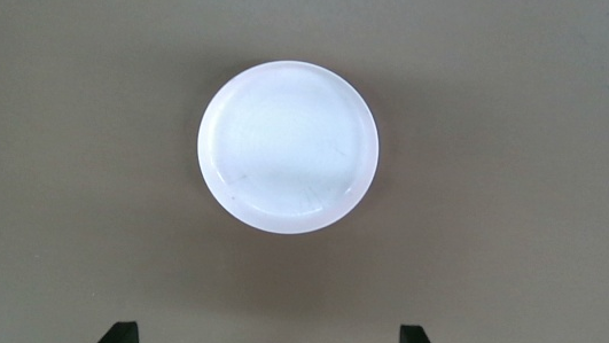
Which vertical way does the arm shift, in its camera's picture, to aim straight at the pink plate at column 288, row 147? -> Up.
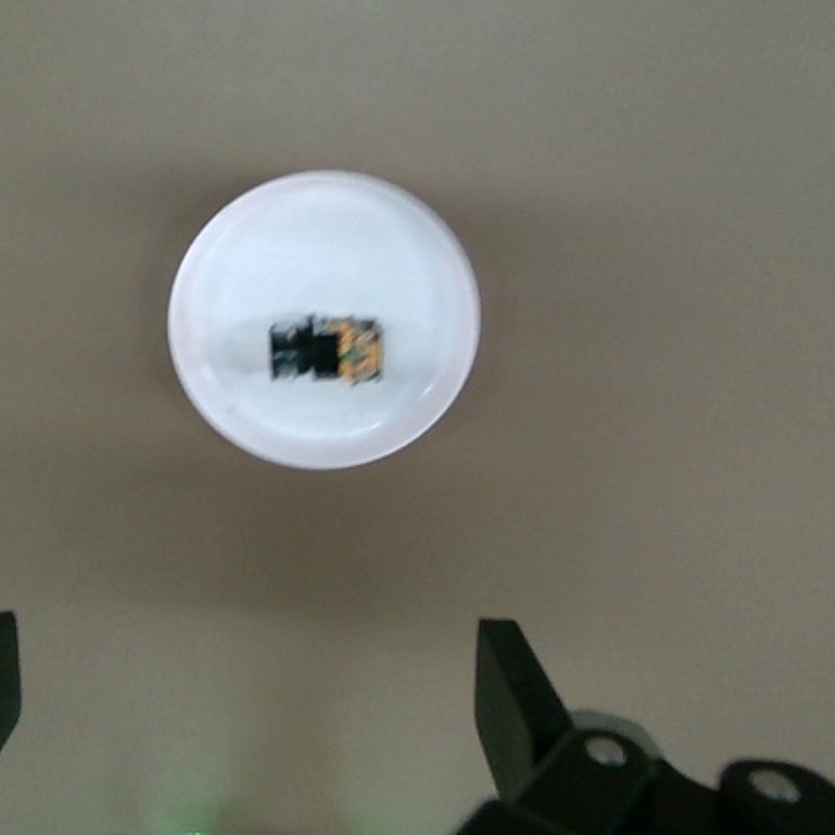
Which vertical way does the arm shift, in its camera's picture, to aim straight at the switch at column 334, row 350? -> Up.
